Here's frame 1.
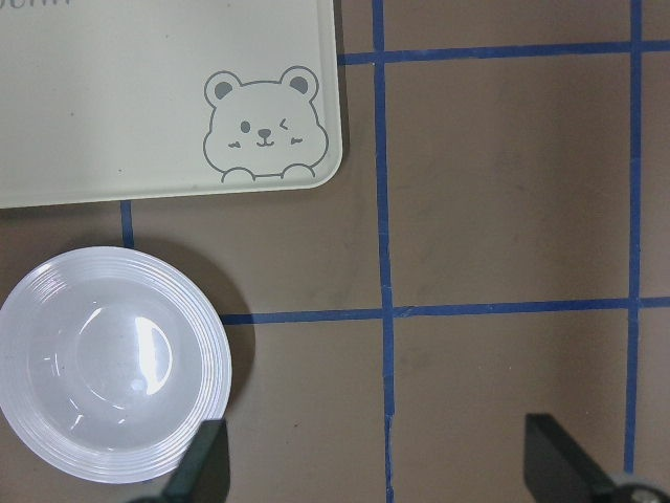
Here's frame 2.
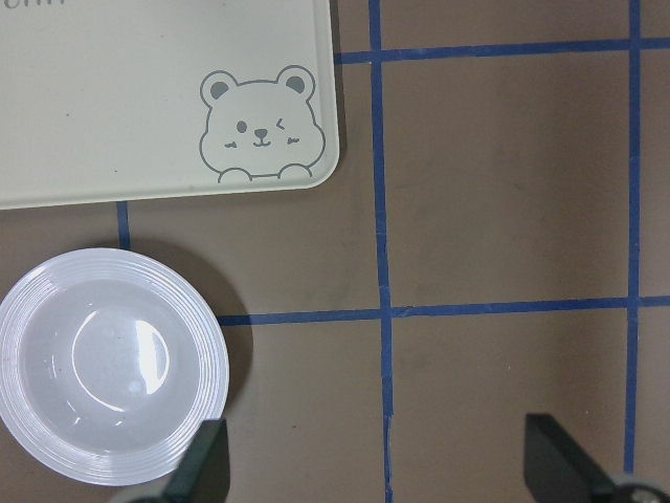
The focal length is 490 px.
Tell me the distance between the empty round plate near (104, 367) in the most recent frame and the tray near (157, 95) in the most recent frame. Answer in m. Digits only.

0.264

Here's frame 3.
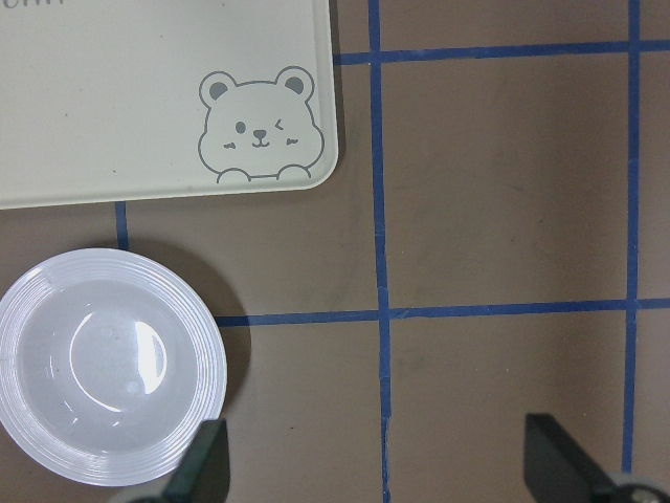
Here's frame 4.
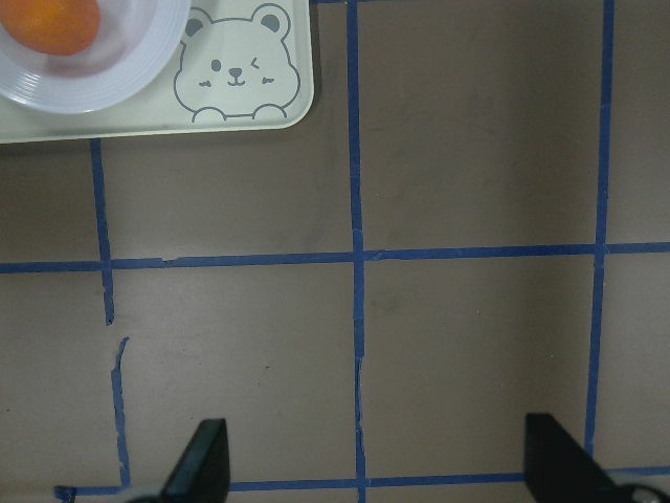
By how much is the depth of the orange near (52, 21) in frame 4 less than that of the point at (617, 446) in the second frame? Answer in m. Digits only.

0.090

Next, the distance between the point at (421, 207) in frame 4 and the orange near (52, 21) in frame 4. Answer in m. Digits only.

0.353

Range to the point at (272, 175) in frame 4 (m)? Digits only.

0.462

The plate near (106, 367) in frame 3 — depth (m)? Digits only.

0.472

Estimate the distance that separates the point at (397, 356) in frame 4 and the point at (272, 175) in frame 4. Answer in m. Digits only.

0.218

